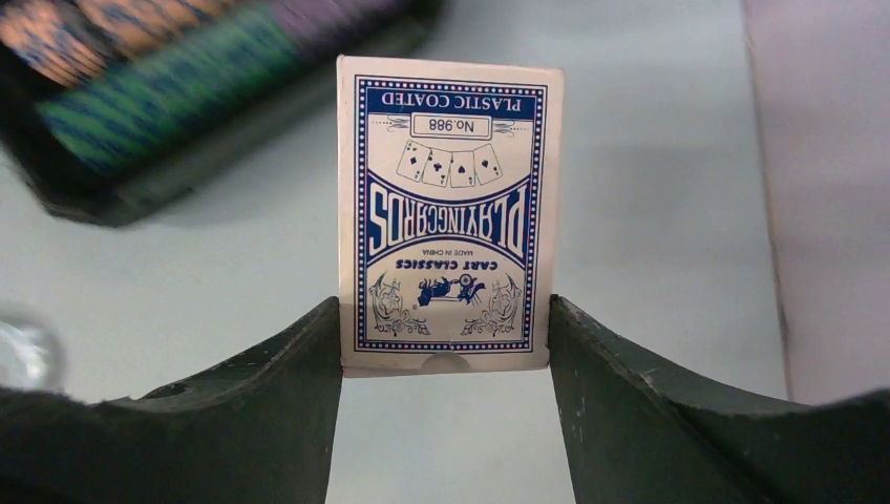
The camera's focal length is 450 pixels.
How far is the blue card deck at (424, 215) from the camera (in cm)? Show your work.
Real size ~ 6.4 cm
Opposite edges: (339, 212), (555, 221)
Size in pixels = sqrt((555 - 339)**2 + (221 - 212)**2) = 216 px
Depth = focal length * real size / size in pixels = 450 * 6.4 / 216 = 13.3 cm
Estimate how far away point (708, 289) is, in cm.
32.7
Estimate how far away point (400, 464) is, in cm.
27.1
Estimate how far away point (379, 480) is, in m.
0.268
